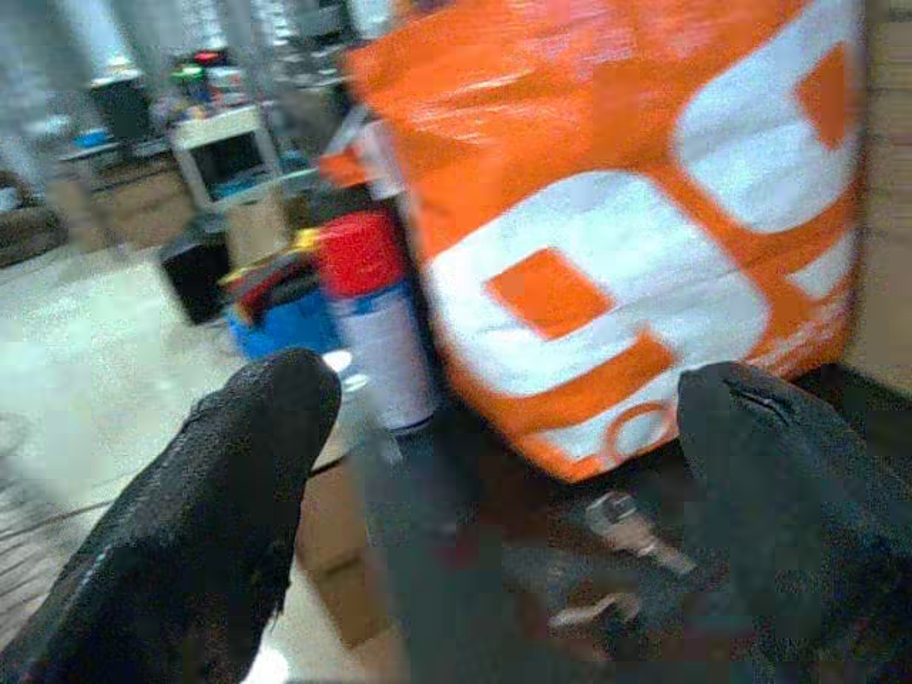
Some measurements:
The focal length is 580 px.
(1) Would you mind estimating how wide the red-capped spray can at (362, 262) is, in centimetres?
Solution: 6.1
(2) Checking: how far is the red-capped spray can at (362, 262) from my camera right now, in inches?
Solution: 17.4
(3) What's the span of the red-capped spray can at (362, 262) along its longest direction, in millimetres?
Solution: 195
